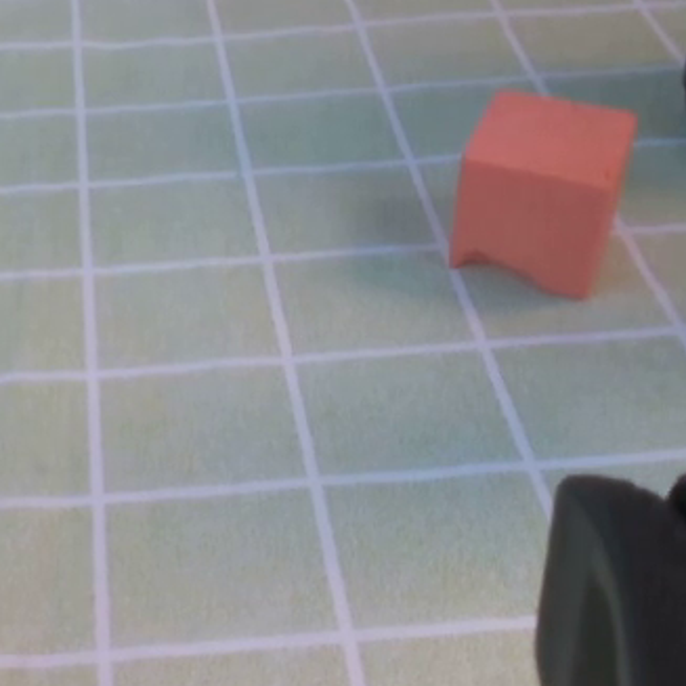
[INFO] the orange cube depth from viewpoint: 304 mm
[INFO] estimated width of the orange cube: 37 mm
